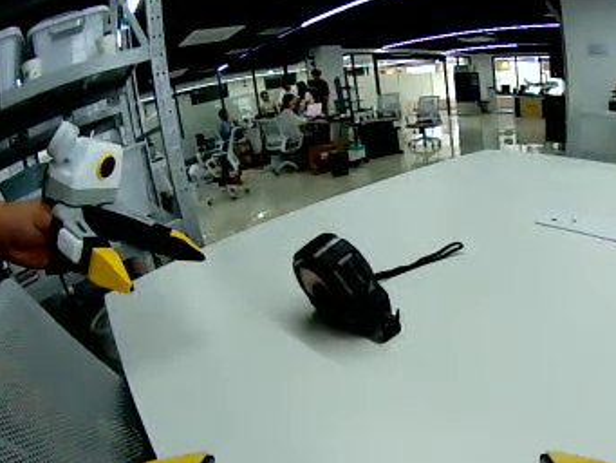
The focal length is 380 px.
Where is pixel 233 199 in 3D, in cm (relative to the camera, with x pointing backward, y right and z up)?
(-444.3, -87.6, 37.9)

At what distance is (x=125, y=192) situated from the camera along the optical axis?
1.21 m

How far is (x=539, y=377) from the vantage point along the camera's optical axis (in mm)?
236

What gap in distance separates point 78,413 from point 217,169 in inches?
196.13

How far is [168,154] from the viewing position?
107.0cm

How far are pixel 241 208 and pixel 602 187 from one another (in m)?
3.60

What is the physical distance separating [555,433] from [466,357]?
0.10 meters

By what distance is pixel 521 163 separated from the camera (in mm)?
919

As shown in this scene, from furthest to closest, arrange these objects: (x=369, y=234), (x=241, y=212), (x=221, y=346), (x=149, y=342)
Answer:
1. (x=241, y=212)
2. (x=369, y=234)
3. (x=149, y=342)
4. (x=221, y=346)

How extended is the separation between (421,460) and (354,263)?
17.8 cm

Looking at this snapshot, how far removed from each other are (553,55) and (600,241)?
18.434ft

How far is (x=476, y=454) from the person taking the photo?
19.1cm

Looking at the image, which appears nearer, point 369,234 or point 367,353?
point 367,353

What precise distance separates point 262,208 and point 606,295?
3561 millimetres

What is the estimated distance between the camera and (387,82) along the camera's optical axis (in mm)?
5640

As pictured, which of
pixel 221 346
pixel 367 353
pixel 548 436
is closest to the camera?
pixel 548 436

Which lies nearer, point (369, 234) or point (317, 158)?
point (369, 234)

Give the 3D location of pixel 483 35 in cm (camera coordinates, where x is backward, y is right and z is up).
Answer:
(-493.1, 252.0, 315.2)

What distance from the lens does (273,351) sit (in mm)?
351

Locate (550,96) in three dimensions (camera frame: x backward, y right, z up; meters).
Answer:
(-4.448, 3.329, 2.070)

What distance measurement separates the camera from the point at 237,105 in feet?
19.29

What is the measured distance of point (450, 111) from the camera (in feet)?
17.43
